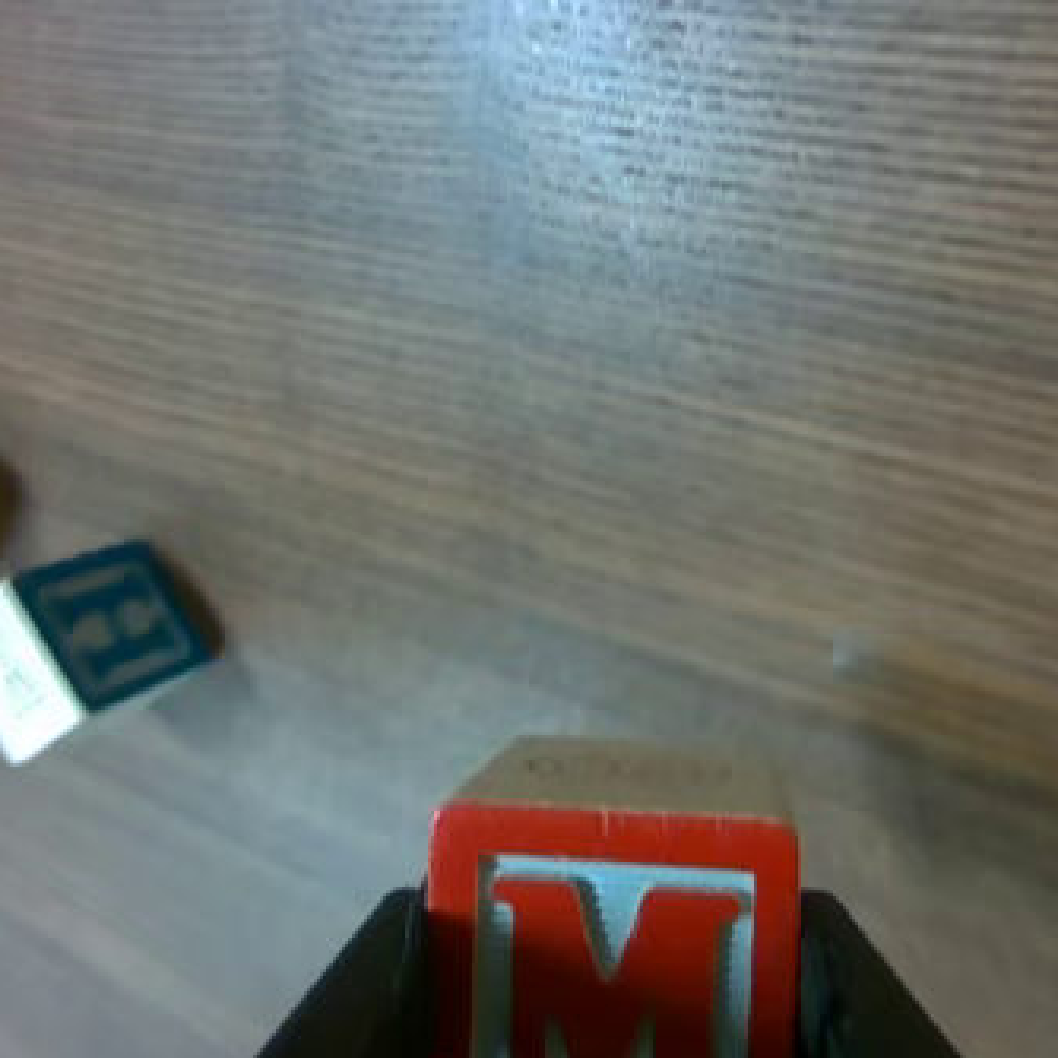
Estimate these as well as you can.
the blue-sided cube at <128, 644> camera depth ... 20 cm
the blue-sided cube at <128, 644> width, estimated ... 3 cm
